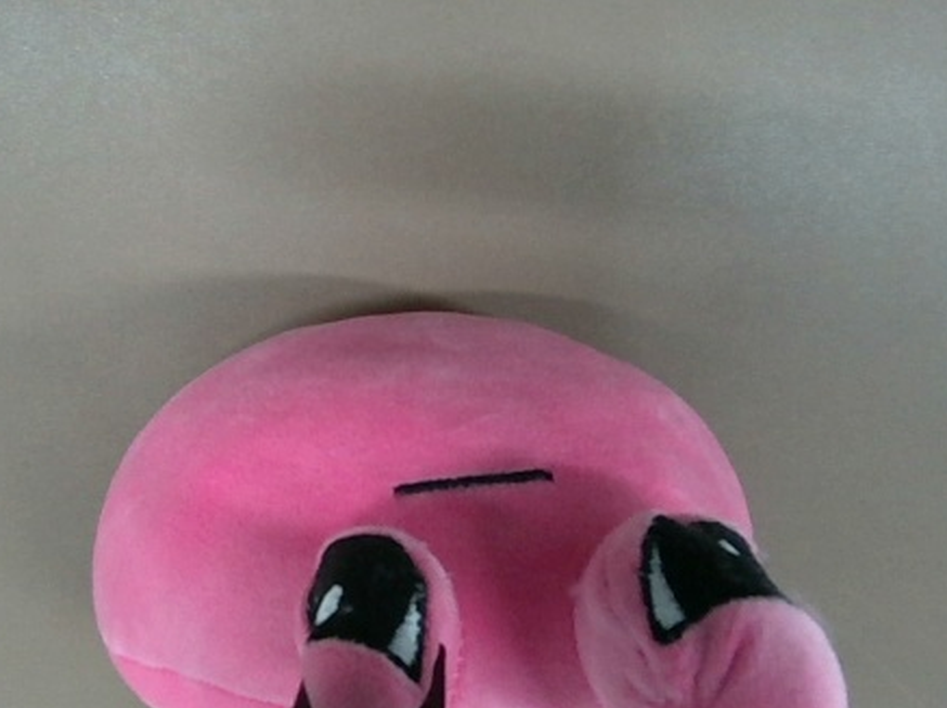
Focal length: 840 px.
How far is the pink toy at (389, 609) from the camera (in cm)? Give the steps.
Real size ≈ 14.1 cm
Edges: (114, 660), (750, 543)
Size in the image = √((750 − 114)² + (660 − 543)²) = 647 px
Depth = focal length × real size / size in the image = 840 × 14.1 / 647 = 18.3 cm
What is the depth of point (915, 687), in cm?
37.4
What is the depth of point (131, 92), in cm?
25.2
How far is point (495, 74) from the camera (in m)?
0.263
